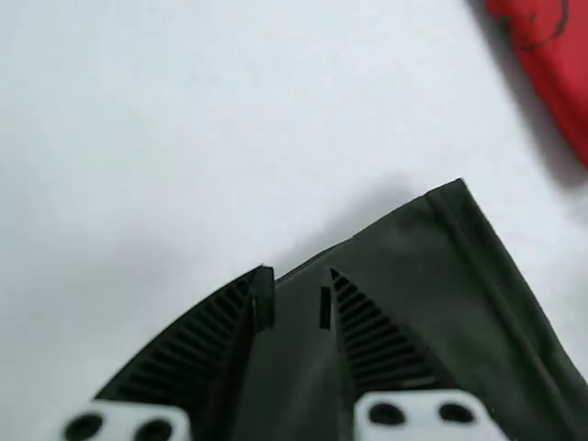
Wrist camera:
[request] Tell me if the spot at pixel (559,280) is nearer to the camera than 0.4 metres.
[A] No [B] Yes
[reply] [B]
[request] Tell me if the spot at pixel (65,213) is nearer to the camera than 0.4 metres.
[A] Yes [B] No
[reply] [A]
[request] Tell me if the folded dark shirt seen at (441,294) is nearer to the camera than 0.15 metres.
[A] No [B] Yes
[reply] [A]
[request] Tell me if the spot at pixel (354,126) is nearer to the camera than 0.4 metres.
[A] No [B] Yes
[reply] [B]
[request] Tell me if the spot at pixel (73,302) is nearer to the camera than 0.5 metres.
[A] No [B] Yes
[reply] [B]
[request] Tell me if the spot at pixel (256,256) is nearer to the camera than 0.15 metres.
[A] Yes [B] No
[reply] [B]
